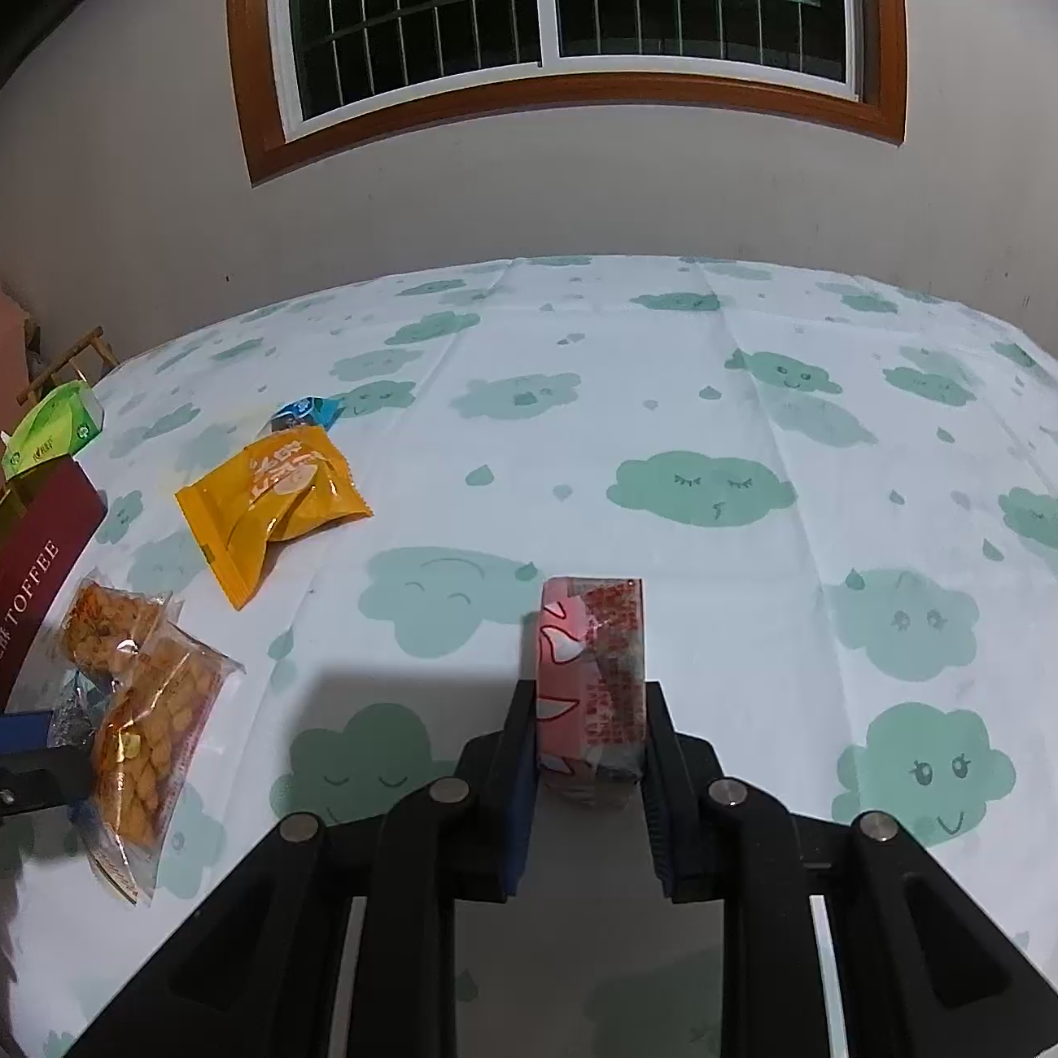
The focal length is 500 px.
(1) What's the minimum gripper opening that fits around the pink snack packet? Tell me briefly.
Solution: Best guess: 2.3 centimeters.
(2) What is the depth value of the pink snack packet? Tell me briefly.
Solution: It's about 10.5 centimeters away.
